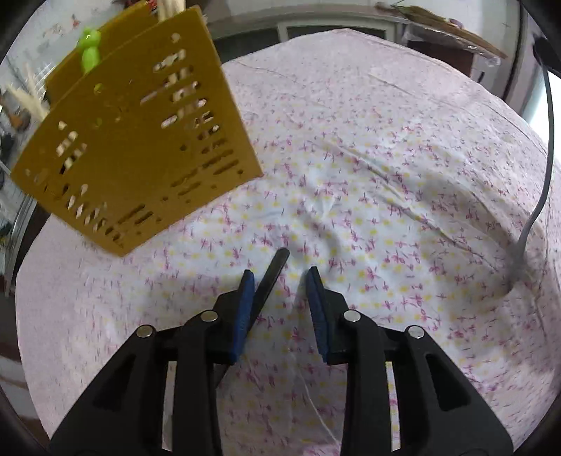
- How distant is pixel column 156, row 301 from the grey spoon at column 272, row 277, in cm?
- 8.7 centimeters
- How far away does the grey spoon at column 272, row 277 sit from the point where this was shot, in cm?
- 12.5 centimeters
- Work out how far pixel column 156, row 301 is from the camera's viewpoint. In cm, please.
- 12.9 centimeters
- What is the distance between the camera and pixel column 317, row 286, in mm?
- 101 millimeters
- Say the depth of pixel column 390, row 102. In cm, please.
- 18.2 centimeters
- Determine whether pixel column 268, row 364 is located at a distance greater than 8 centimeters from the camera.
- yes
